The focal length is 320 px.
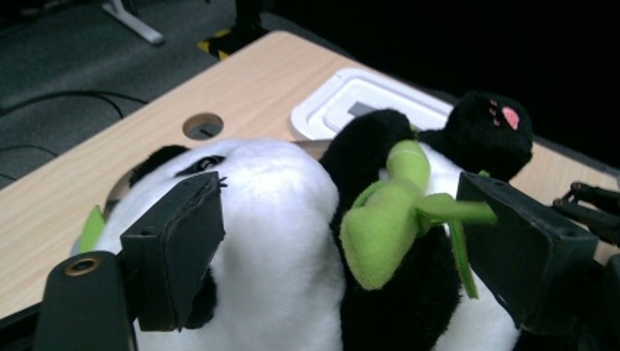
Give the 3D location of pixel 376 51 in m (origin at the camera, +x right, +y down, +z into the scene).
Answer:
(0.297, -0.554, 1.416)

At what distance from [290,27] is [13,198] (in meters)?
1.51

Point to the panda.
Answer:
[278, 242]

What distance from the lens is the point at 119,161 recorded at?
0.35 m

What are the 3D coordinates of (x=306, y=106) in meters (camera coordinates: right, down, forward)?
(-0.005, -0.090, 0.412)

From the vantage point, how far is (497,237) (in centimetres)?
7.8

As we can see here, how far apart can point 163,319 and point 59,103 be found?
1631 millimetres

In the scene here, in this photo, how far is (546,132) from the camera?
123.9 cm

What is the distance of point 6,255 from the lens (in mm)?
279

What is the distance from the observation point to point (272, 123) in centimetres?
40.1

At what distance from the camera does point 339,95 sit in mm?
435

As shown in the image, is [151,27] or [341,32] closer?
[341,32]

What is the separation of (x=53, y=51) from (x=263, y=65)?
1.62m

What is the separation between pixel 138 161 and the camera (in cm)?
35.2

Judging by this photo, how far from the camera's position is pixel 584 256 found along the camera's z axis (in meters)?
0.06

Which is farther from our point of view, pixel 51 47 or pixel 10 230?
pixel 51 47

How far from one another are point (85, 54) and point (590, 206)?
6.307 feet

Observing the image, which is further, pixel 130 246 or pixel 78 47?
pixel 78 47
